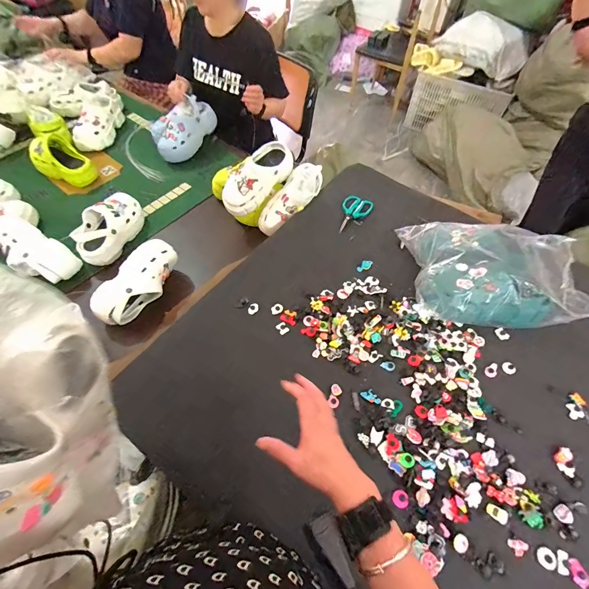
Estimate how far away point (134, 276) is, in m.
0.797
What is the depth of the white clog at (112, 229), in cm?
96.7
